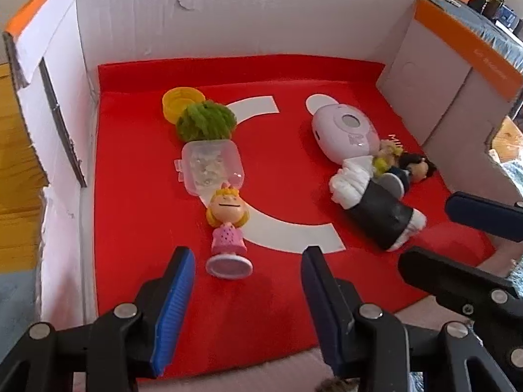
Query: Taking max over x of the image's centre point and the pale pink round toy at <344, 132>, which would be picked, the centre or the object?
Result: the object
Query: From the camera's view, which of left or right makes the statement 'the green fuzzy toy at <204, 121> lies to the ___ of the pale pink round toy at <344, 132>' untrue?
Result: right
